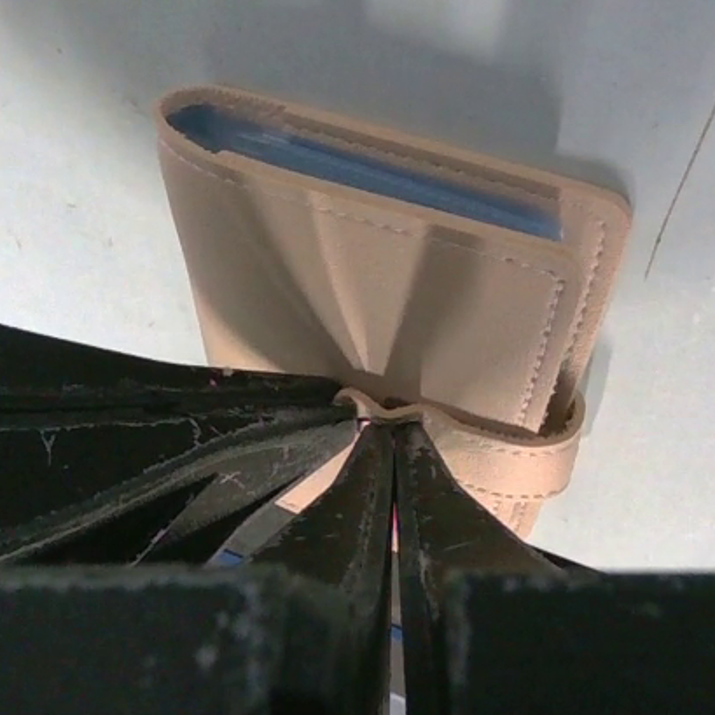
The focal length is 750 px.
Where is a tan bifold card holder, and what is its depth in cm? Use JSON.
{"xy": [401, 261], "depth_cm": 11.6}
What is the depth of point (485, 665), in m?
0.03
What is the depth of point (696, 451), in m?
0.14
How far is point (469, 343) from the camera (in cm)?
12.3
